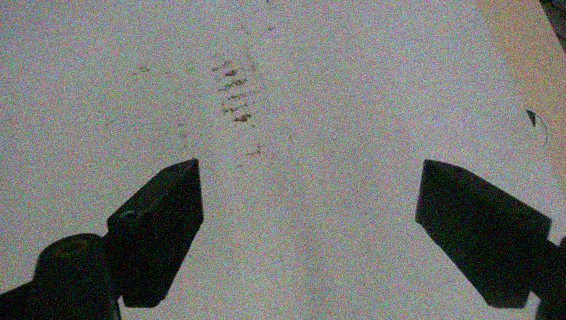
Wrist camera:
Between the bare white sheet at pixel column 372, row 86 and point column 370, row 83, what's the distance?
0.4 cm

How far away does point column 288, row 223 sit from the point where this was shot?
24.7 cm

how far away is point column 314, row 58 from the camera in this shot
27.6 cm

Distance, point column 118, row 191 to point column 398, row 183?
24.3 cm

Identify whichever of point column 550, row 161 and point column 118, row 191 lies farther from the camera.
Point column 550, row 161

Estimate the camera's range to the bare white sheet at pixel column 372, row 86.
27.4 cm

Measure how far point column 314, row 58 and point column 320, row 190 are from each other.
12.6 cm

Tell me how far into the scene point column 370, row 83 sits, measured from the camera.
27.4 cm

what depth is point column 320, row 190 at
25.4 cm

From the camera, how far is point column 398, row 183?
25.8 cm

